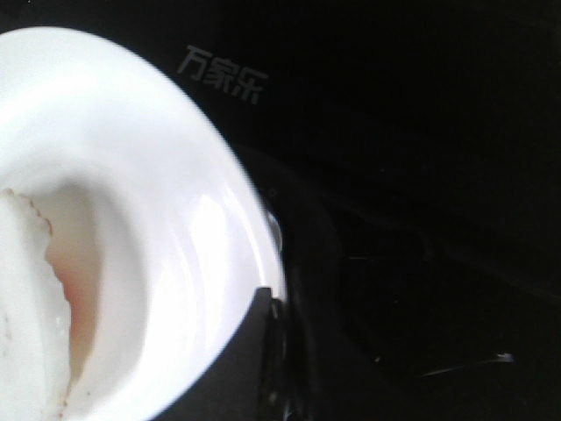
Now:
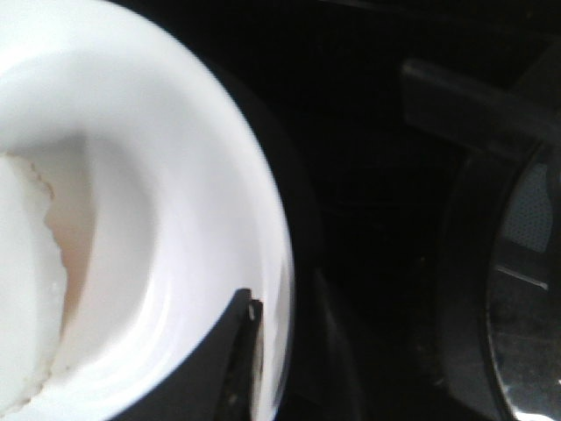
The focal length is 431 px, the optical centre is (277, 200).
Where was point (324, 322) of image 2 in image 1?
on the gripper
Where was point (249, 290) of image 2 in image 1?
on the gripper
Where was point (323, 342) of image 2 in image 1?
on the gripper
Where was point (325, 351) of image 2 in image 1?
on the gripper
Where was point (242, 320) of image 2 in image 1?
on the gripper
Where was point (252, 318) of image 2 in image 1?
on the gripper
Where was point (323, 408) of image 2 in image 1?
on the gripper
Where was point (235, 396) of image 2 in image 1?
on the gripper
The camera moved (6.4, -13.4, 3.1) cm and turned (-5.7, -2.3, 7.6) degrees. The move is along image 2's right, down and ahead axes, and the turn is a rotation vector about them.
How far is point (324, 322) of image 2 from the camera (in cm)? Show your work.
Same point in image 1: it moves with the camera, so can't triangulate
Depth ≈ 9.4 cm
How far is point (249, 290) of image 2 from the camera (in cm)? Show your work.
Same point in image 1: it moves with the camera, so can't triangulate
Depth ≈ 10.2 cm
